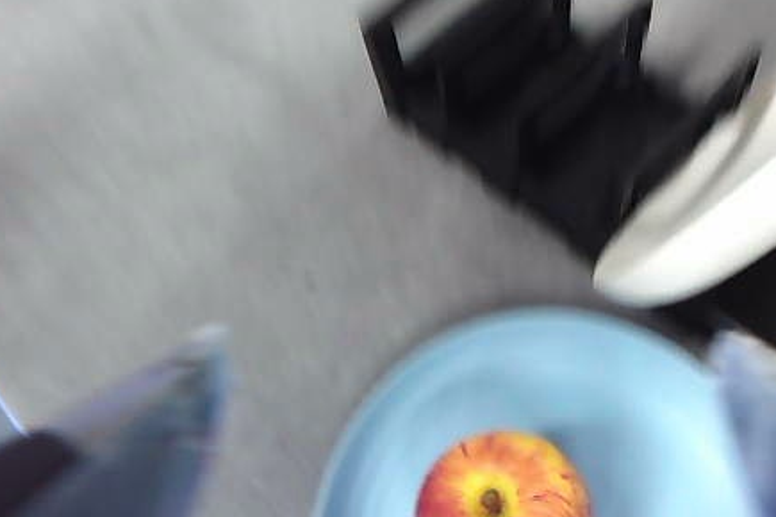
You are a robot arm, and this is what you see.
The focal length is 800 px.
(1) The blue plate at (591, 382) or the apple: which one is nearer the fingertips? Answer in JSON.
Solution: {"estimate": "apple"}
